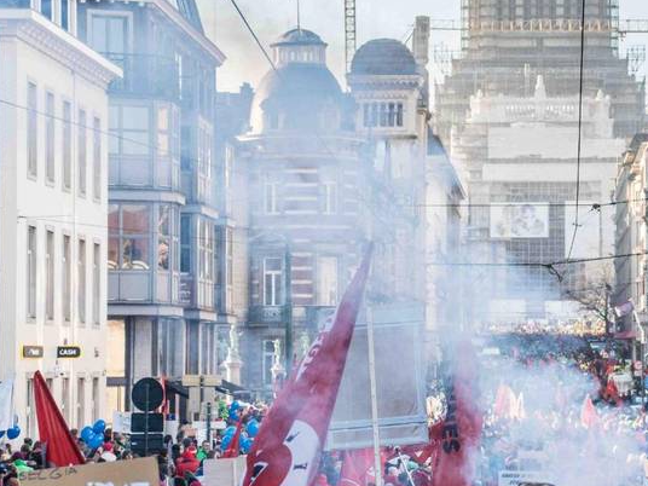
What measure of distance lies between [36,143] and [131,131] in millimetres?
16406

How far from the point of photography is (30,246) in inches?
1834

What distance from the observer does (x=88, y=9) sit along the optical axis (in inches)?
2378

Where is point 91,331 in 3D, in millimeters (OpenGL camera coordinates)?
(-5668, -2174, -53913)

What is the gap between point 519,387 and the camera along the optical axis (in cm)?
6984

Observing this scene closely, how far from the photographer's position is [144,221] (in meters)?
63.4

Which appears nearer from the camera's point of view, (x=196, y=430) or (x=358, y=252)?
(x=196, y=430)

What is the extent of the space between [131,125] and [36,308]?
16335 millimetres

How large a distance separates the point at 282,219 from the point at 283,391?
66.1 m

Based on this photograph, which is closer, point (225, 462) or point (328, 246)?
point (225, 462)

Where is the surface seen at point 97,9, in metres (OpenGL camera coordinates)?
(-6.21, 6.43, -60.62)

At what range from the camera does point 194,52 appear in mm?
68622

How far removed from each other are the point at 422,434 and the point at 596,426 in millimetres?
15781

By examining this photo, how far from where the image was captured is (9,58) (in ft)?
146

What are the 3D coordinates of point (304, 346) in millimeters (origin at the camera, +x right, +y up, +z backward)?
(-607, -3187, -67366)

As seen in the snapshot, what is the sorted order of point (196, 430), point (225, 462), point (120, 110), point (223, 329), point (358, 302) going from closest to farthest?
point (358, 302) → point (225, 462) → point (196, 430) → point (120, 110) → point (223, 329)

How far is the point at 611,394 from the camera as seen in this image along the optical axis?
2576 inches

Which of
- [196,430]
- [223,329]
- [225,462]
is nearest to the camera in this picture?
[225,462]

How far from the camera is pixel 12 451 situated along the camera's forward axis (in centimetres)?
3604

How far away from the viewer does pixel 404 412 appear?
22557mm

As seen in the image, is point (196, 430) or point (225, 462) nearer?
point (225, 462)

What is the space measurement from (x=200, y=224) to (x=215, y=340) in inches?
264

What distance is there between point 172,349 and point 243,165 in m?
17.0
